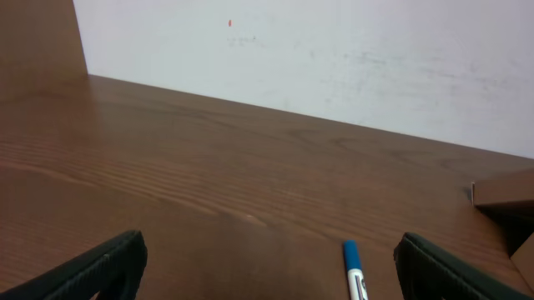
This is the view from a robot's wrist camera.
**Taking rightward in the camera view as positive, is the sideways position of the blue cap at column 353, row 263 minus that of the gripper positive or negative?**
positive

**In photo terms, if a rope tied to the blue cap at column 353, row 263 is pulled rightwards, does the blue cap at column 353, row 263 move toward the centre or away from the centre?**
away from the centre

